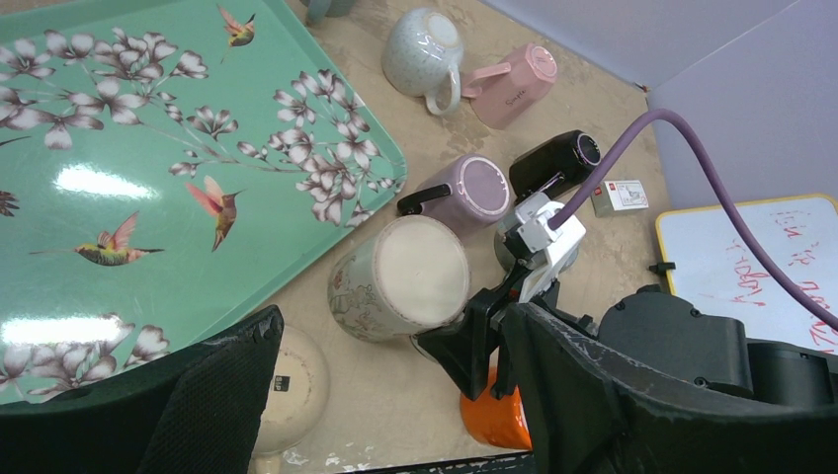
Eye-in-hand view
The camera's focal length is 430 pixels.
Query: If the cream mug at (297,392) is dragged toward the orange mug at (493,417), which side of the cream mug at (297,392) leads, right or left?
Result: right
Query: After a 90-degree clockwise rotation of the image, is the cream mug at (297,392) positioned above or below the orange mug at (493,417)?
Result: above
